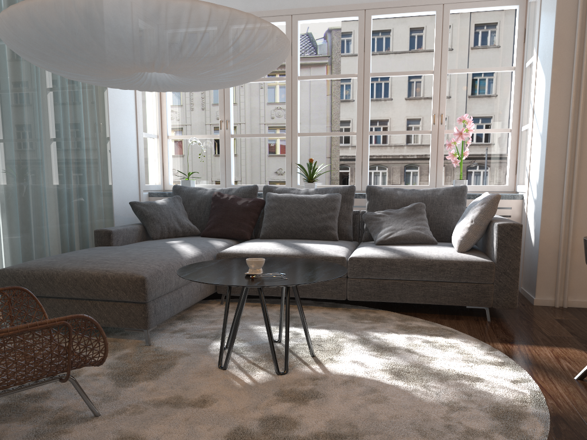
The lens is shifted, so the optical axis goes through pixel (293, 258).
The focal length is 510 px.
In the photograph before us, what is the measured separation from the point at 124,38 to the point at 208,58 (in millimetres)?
391

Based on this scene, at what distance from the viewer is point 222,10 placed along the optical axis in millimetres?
2142

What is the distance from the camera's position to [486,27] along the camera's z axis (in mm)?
51665

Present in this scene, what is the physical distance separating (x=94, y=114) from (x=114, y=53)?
206 cm

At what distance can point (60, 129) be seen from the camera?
3.73m

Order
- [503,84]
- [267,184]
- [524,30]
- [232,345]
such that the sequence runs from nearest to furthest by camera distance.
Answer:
[232,345]
[524,30]
[503,84]
[267,184]

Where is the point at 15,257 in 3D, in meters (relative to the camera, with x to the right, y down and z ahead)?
(-1.83, 0.00, 3.35)

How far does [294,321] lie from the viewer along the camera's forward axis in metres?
3.30

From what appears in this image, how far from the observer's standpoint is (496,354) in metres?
2.65

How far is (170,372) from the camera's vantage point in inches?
94.1

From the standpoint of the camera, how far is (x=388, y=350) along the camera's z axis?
272 centimetres

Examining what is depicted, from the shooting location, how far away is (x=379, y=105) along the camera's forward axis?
57.5m

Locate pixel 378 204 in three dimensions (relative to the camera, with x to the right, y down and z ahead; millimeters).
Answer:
(702, -448, 4211)

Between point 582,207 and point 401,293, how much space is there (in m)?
1.48

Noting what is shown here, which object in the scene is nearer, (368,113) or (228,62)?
(228,62)

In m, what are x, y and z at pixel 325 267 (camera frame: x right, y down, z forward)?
(0.16, 0.05, 2.60)

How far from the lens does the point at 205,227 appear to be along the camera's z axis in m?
4.40

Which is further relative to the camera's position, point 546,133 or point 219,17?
point 546,133

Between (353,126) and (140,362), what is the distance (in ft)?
194

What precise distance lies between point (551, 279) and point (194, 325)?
2595 mm

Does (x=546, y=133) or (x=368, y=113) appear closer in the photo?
(x=546, y=133)

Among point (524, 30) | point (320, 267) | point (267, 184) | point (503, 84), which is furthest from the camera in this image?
point (267, 184)

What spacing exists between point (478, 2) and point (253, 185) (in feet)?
8.30
